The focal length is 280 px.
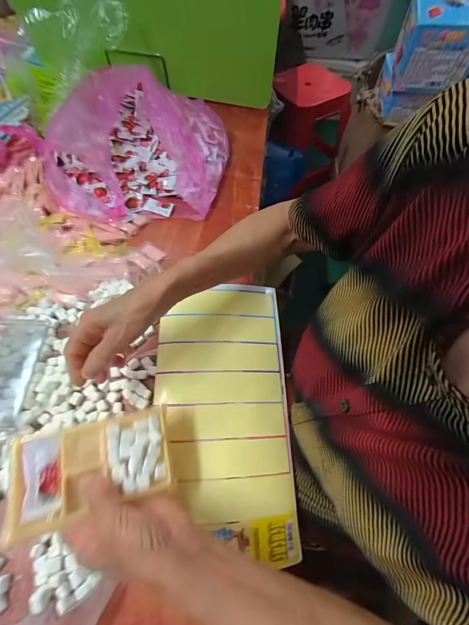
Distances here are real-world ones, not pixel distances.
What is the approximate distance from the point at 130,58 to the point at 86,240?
0.488 metres

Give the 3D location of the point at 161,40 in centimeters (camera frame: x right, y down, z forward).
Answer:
(-15.1, -56.8, 55.1)

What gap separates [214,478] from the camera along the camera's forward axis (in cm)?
33.5

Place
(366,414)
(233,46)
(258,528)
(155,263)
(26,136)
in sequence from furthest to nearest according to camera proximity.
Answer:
(233,46) > (26,136) > (155,263) > (258,528) > (366,414)

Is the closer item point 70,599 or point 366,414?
point 366,414

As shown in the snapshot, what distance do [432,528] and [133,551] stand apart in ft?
0.672

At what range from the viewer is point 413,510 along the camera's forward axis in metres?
0.205

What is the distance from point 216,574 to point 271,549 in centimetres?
11.6

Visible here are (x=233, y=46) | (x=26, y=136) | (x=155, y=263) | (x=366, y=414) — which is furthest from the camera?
(x=233, y=46)

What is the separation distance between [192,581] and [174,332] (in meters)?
0.247

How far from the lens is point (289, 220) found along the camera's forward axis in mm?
338

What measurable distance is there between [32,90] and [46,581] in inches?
32.95

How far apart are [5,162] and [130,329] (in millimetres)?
520

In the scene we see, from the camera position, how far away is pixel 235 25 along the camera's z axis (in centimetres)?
49.8

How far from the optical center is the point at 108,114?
1.780 ft

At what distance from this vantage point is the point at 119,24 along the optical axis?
0.528 metres

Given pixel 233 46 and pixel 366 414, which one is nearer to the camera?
pixel 366 414

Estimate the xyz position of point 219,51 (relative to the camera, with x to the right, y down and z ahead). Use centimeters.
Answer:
(-3.2, -56.4, 57.4)

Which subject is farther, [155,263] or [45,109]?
[45,109]

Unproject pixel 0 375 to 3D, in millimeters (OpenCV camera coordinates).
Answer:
(-314, 83, 383)

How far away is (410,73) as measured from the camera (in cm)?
63.6

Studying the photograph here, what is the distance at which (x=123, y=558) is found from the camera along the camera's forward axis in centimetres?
21.8

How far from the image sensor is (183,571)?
0.225 meters
